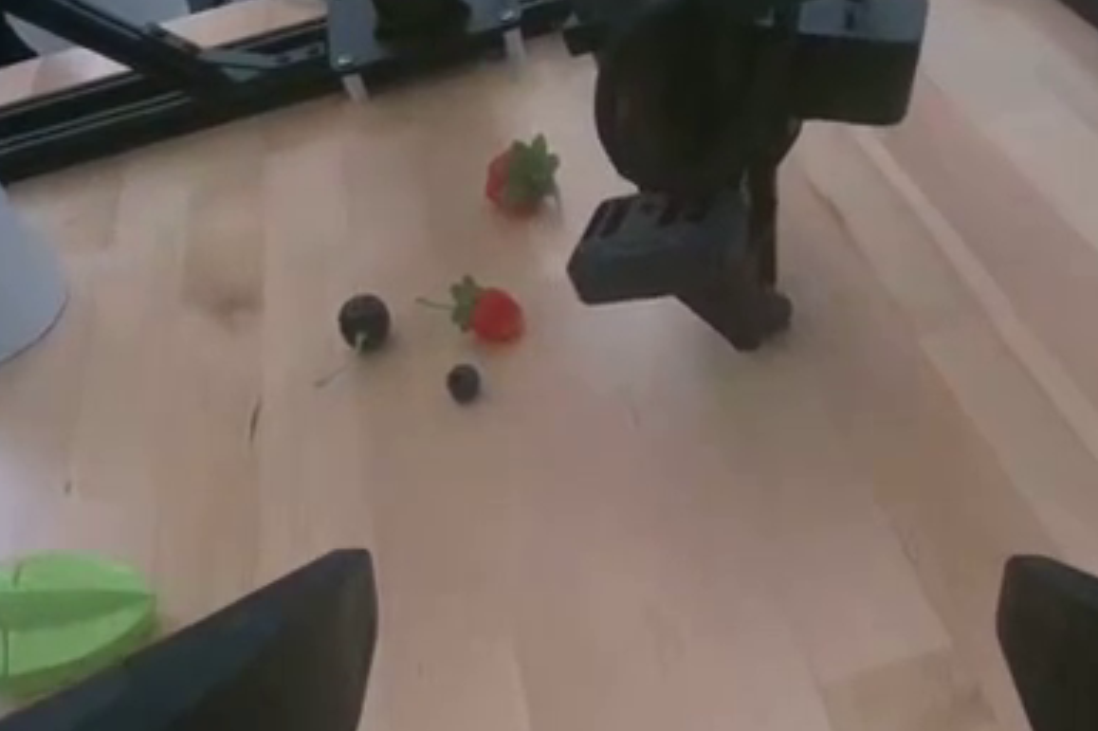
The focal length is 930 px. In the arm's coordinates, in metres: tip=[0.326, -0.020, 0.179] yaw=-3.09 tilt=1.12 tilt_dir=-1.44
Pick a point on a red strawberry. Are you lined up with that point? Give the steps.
Red strawberry: pixel (521, 169)
Going straight down, the gripper lands: below the picture
Offset right in the picture ≈ -0.076 m
Offset up in the picture ≈ 0.372 m
Picture right, in the arm's axes = (cos(yaw), sin(yaw)) = (cos(-3.09), sin(-3.09)) = (-0.999, -0.052)
Picture up, in the arm's axes = (-sin(yaw), cos(yaw)) = (0.052, -0.999)
Move = offset right × picture right + offset up × picture up = -0.076 × (-0.999, -0.052) + 0.372 × (0.052, -0.999) = (0.095, -0.368) m
Target = tip + move = (0.326, -0.020) + (0.095, -0.368) = (0.421, -0.388) m
Length of the move = √(0.095² + (-0.368)²) = 0.380 m
Lined up (within 0.02 m)? 0.380 ≥ 0.02, so no
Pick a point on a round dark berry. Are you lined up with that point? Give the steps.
Round dark berry: pixel (365, 319)
Going straight down, the gripper lands: below the picture
Offset right in the picture ≈ -0.149 m
Offset up in the picture ≈ 0.284 m
Picture right, in the arm's axes = (cos(yaw), sin(yaw)) = (cos(-3.09), sin(-3.09)) = (-0.999, -0.052)
Picture up, in the arm's axes = (-sin(yaw), cos(yaw)) = (0.052, -0.999)
Move = offset right × picture right + offset up × picture up = -0.149 × (-0.999, -0.052) + 0.284 × (0.052, -0.999) = (0.164, -0.276) m
Target = tip + move = (0.326, -0.020) + (0.164, -0.276) = (0.490, -0.296) m
Length of the move = √(0.164² + (-0.276)²) = 0.321 m
Lined up (within 0.02 m)? 0.321 ≥ 0.02, so no
